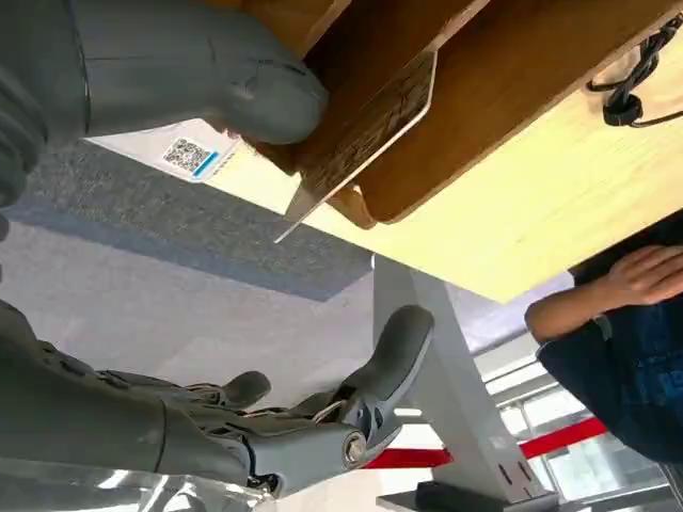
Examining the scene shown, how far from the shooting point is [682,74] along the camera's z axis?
341 mm

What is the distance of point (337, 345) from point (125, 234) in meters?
1.53

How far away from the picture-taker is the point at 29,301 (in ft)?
5.40

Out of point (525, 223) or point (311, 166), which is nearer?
point (311, 166)

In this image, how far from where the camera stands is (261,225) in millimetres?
1588

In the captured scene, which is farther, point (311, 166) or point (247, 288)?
point (247, 288)

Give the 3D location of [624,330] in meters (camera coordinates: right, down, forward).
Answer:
(0.438, 0.115, 0.733)

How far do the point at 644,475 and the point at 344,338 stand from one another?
2061mm

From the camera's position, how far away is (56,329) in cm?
184.6

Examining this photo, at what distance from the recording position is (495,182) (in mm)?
398

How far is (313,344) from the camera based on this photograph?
2.60m

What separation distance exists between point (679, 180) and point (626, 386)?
369 mm

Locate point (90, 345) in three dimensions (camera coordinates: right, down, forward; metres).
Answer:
(-1.141, 0.404, 2.025)

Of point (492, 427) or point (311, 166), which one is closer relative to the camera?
point (311, 166)

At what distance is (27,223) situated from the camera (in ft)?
4.32

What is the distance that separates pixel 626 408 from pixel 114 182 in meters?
1.28

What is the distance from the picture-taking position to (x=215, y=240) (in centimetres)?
159.9

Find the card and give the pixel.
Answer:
(360, 134)
